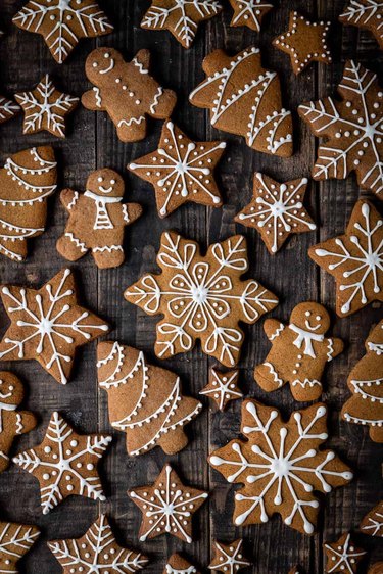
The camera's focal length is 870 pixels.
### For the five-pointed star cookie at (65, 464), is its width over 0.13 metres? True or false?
False

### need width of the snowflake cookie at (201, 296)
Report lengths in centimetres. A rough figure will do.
10 centimetres

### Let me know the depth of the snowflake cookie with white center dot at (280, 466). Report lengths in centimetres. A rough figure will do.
61 centimetres

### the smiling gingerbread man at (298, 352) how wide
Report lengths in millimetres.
64 millimetres

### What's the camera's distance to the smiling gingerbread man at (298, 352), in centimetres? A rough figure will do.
61 centimetres

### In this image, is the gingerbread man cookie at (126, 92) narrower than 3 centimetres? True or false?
False

